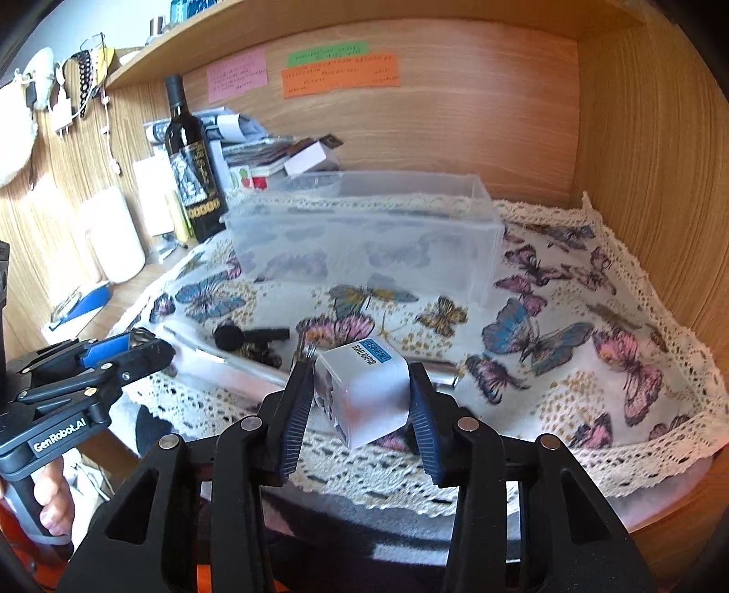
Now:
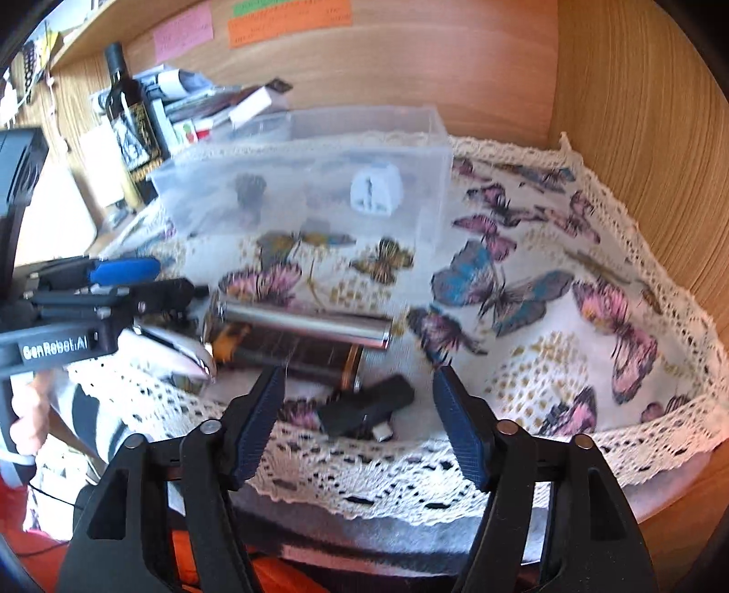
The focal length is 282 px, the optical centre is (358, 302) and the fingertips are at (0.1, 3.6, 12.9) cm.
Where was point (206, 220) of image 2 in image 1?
[272, 266]
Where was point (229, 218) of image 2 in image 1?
[295, 266]
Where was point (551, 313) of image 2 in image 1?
[576, 356]
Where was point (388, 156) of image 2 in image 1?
[437, 220]
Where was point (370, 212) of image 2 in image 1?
[426, 272]
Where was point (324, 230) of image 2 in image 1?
[390, 287]
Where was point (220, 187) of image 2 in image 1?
[283, 236]
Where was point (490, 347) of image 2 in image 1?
[531, 383]
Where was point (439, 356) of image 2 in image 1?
[492, 392]
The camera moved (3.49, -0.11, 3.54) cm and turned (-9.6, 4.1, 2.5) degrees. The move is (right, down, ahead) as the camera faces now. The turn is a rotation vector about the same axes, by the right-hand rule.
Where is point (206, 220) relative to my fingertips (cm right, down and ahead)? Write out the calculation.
Match in image 1: (272, 266)
Lens distortion: too large to triangulate
Depth by eye: about 22.0 cm
Right of the camera: about -13.7 cm
Down from the camera: about -7.4 cm
From the fingertips = (right, down, depth) - fingertips = (-13.7, -7.4, 22.0) - (0.1, 3.6, 12.9) = (-13.8, -11.0, 9.1) cm
If I closed now, would that point be between the fingertips? no
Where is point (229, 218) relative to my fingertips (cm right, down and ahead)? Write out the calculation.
Match in image 1: (295, 266)
Lens distortion: too large to triangulate
Depth by eye: about 21.5 cm
Right of the camera: about -11.0 cm
Down from the camera: about -7.2 cm
From the fingertips = (right, down, depth) - fingertips = (-11.0, -7.2, 21.5) - (0.1, 3.6, 12.9) = (-11.1, -10.8, 8.6) cm
If I closed now, would that point be between the fingertips? no
